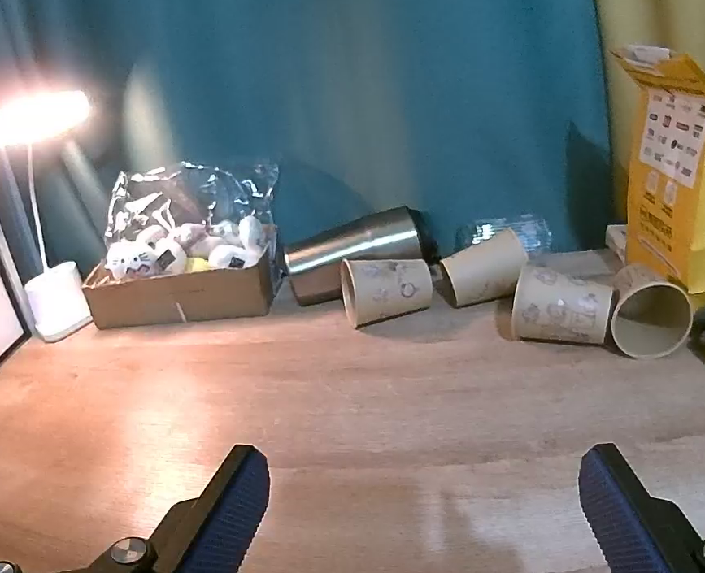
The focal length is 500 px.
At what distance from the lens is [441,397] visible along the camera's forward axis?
1.293 feet

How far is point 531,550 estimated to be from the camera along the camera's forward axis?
0.814 feet

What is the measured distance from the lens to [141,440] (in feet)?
1.32

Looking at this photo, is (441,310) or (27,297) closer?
(441,310)

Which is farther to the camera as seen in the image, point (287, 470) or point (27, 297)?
point (27, 297)

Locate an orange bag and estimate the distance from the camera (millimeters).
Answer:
(687, 189), 356 millimeters

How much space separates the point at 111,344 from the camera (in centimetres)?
57.9

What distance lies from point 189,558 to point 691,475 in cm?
31.8

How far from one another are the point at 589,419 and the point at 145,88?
0.62m

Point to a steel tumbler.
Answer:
(354, 253)

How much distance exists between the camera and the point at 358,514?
0.990ft

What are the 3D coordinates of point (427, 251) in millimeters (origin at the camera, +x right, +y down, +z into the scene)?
(84, -40, 564)

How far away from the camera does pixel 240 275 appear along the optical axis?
55.8 centimetres

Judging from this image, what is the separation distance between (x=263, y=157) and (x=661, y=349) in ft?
1.65

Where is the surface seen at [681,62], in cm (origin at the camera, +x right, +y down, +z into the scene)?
(24.6, -18.2, 30.0)

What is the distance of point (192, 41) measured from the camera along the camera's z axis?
0.55 metres

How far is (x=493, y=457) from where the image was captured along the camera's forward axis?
325mm

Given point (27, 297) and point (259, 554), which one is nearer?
point (259, 554)

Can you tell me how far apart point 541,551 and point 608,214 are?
48.2cm
